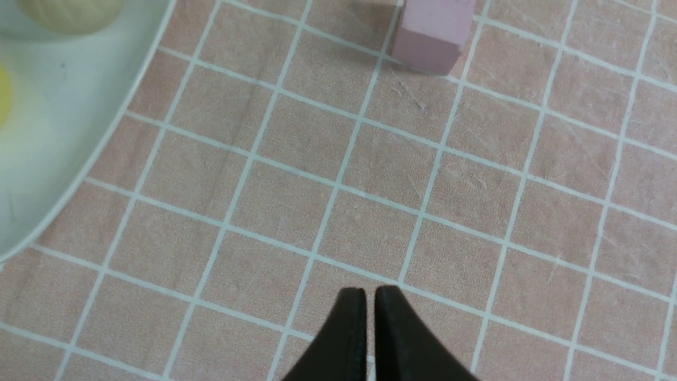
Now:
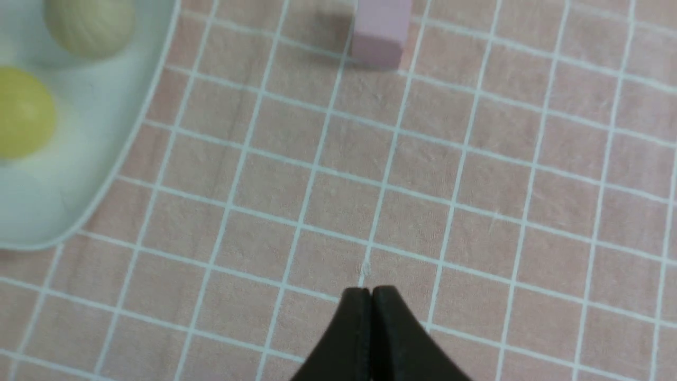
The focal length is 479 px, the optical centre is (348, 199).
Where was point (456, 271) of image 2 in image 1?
[505, 327]
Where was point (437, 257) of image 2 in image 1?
[482, 308]
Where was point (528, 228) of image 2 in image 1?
[595, 280]
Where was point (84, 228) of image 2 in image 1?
[37, 241]
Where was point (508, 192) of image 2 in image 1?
[573, 234]
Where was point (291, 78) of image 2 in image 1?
[315, 72]
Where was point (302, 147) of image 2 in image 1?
[322, 159]
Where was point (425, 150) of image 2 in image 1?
[474, 174]
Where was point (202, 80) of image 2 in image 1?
[204, 69]
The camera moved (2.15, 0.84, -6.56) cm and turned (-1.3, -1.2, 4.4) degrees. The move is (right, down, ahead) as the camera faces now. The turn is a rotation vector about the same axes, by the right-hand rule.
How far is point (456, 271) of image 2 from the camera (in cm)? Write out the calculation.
Same point in image 1: (505, 327)
Lens distortion: small
Corrected for the turn = (505, 327) rotated by (1.3, 1.2, -4.4) degrees = (524, 304)
Shift in x = 524 - 456 = 68 px
Pixels from centre = 524 - 348 = 176 px
Depth = (focal length * move right - pixels from centre * move ahead) / shift = (479 * 2.15 - 176 * (-6.56)) / 68 = (1029.85 - (-1154.56)) / 68 = 2184.41 / 68 = 32.1 cm
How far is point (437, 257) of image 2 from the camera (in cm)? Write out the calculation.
Same point in image 1: (482, 308)
Lens distortion: small
Corrected for the turn = (482, 308) rotated by (1.3, 1.2, -4.4) degrees = (500, 286)
Shift in x = 500 - 437 = 63 px
Pixels from centre = 500 - 348 = 152 px
Depth = (focal length * move right - pixels from centre * move ahead) / shift = (479 * 2.15 - 152 * (-6.56)) / 63 = (1029.85 - (-997.12)) / 63 = 2026.97 / 63 = 32.2 cm
